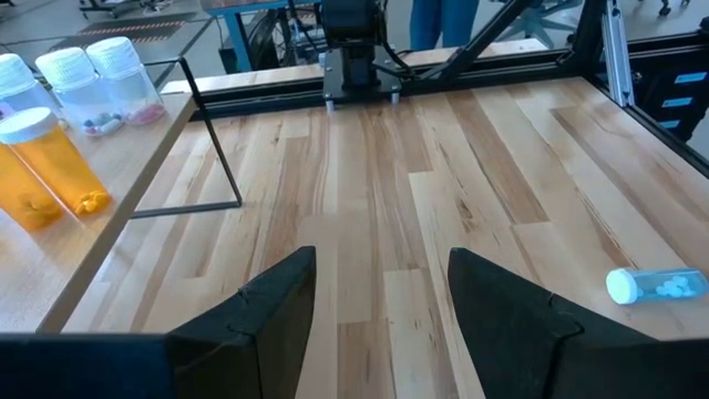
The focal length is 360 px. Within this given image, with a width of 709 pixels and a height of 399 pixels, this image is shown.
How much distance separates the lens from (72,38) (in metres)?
3.696

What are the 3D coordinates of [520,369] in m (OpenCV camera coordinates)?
(0.033, 0.033, 0.071)

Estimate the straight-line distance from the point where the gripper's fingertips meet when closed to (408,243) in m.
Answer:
0.255

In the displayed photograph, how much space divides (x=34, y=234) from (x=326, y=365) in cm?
20.9

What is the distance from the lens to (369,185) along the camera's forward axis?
433 mm

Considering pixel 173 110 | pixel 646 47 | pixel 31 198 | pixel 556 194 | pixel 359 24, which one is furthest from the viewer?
pixel 646 47

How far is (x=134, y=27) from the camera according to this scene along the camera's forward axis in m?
3.973

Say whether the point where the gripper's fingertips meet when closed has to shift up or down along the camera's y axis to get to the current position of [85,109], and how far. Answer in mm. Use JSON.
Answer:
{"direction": "up", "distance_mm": 94}

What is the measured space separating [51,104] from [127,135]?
0.098 metres

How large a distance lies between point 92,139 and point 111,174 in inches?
2.45

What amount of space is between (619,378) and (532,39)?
0.778 m

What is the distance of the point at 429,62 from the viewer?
2.053ft

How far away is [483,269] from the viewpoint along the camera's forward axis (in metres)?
0.088

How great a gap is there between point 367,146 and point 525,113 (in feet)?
0.768

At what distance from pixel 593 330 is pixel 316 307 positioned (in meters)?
0.278

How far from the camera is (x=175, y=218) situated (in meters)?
0.427

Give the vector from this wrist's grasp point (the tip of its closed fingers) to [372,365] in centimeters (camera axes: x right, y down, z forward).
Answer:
(0.2, 10.6, 16.6)

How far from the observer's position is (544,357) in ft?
0.210

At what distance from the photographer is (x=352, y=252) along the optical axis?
36.0cm

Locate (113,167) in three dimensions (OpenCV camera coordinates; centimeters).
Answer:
(-17.3, -2.5, 25.2)

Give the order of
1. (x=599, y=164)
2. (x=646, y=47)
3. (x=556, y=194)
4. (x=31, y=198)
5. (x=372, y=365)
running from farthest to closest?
(x=646, y=47) → (x=599, y=164) → (x=556, y=194) → (x=372, y=365) → (x=31, y=198)

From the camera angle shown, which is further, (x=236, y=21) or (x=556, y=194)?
(x=236, y=21)

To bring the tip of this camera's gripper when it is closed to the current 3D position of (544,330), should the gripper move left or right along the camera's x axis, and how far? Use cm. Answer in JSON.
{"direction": "right", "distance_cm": 2.3}

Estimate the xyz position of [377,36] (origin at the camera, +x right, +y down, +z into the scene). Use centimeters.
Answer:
(3.0, -25.0, 53.6)

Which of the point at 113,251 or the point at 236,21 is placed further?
the point at 236,21

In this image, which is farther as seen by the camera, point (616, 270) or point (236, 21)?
point (236, 21)

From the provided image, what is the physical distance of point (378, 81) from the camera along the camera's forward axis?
0.579 metres
